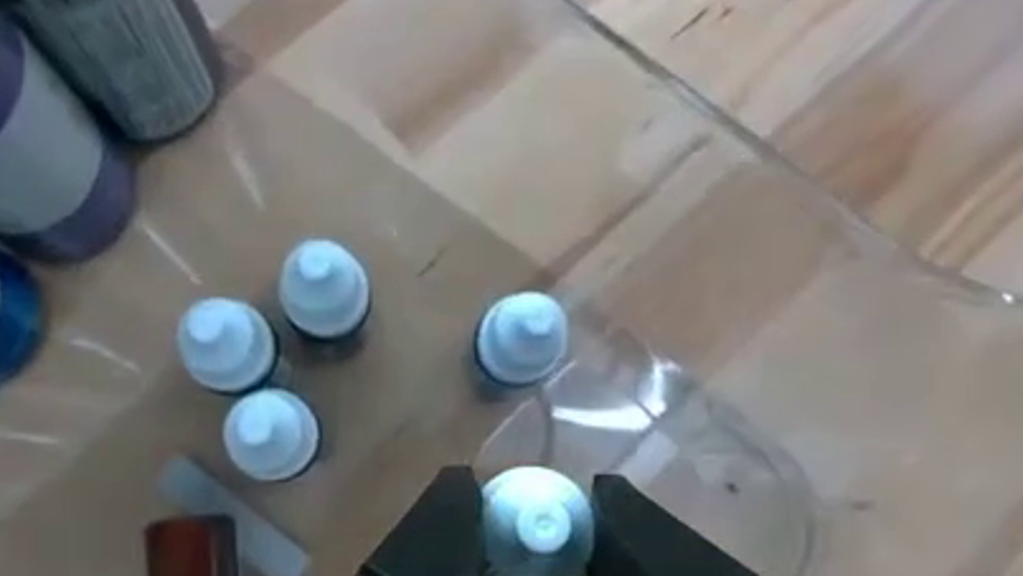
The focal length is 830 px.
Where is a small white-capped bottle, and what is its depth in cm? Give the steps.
Pixel: (224, 331)
Endpoints: (178, 346), (277, 346)
Span in pixels = 277 - 178 = 99 px
Physical span ~ 1.8 cm
Depth = focal length * physical span / span in pixels = 830 * 1.8 / 99 = 15.1 cm
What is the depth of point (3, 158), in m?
0.144
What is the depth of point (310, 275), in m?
0.154
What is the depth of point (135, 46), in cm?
16.0
